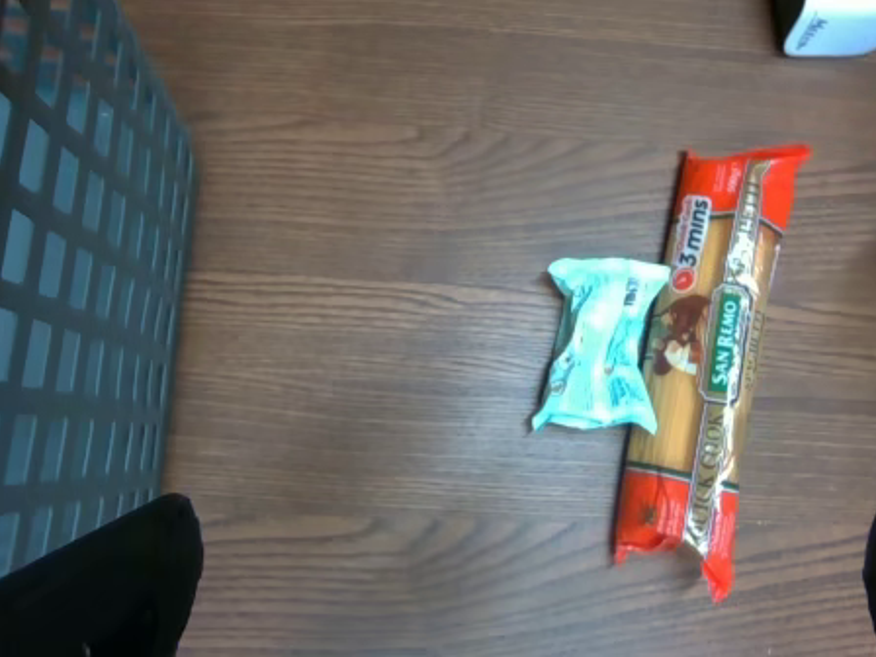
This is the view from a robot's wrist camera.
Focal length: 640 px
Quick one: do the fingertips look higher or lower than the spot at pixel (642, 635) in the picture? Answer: higher
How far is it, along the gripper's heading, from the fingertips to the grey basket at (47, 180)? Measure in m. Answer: 0.18
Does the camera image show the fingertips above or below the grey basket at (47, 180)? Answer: below
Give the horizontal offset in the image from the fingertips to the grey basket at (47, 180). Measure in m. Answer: left 0.20
